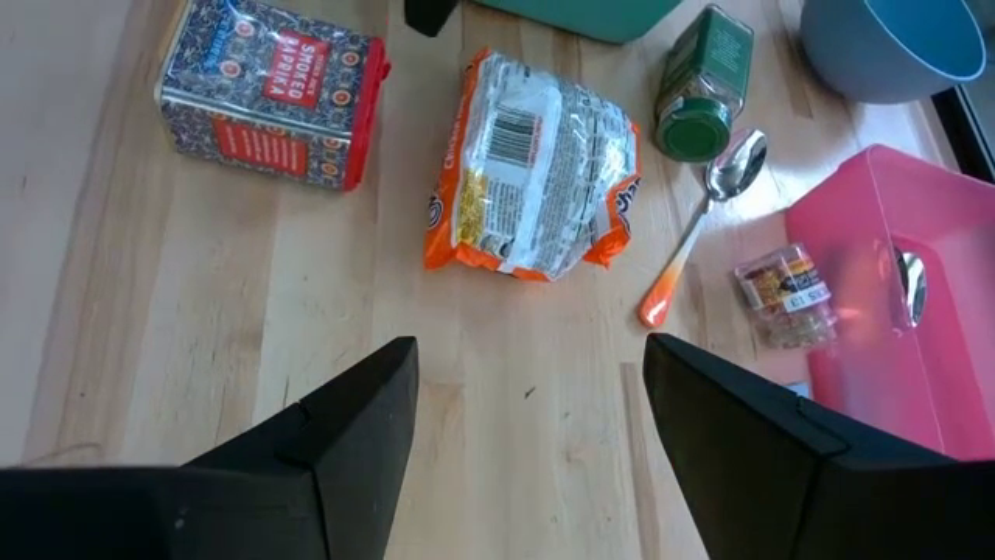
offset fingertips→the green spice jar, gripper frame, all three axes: Right 12 centimetres, up 6 centimetres and forward 24 centimetres.
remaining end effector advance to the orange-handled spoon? Approx. 18 centimetres.
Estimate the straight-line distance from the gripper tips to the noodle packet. Approx. 16 centimetres.
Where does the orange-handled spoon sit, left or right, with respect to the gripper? Right.
